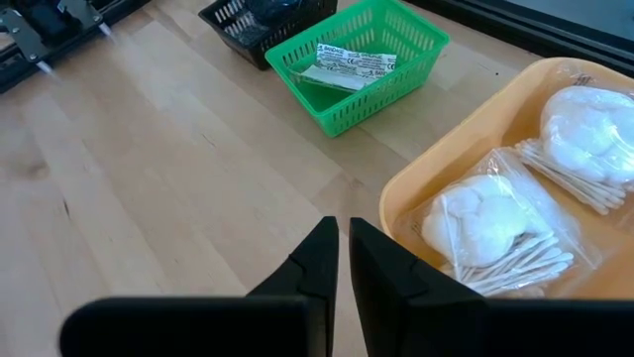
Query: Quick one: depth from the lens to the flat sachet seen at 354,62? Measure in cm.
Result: 34.7
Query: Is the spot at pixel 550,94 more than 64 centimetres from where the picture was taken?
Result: No.
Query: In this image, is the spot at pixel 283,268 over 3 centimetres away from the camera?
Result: Yes.
